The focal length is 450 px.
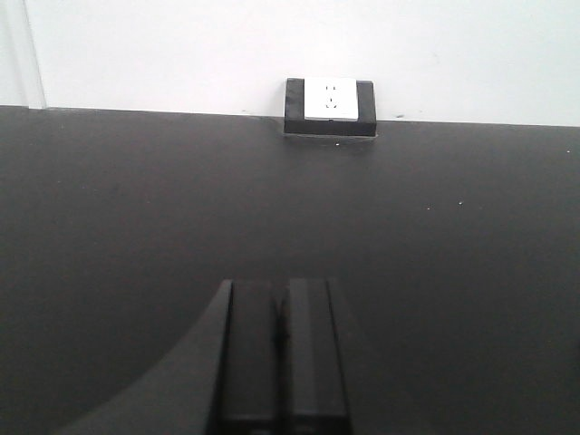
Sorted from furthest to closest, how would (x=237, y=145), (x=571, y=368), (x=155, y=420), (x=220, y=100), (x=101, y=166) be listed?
(x=220, y=100), (x=237, y=145), (x=101, y=166), (x=571, y=368), (x=155, y=420)

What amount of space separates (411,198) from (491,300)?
17.8 cm

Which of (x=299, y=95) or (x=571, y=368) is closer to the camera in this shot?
(x=571, y=368)

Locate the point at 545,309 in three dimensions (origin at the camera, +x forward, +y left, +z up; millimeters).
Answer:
(371, -218, -92)

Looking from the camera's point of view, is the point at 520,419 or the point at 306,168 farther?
the point at 306,168

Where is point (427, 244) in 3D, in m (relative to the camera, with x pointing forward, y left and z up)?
(0.451, -0.148, -0.047)

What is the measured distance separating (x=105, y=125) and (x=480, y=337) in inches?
24.14

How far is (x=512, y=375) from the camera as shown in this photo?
0.311m

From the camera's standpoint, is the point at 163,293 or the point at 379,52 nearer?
the point at 163,293

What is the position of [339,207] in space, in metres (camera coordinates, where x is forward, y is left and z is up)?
(0.513, -0.069, -0.011)

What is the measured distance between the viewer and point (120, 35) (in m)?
0.730

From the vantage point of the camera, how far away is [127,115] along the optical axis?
0.764 m

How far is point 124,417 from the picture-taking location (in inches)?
2.63

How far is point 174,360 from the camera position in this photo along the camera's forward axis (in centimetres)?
8.5

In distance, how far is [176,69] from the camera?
75.7 cm

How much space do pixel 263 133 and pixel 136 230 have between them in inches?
12.45

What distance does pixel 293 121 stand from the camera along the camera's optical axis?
71.3cm

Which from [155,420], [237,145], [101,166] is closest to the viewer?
[155,420]

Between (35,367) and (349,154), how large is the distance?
18.52 inches

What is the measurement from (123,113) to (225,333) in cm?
74.6

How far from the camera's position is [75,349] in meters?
0.319

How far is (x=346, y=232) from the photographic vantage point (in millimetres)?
465

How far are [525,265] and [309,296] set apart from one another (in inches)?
15.51
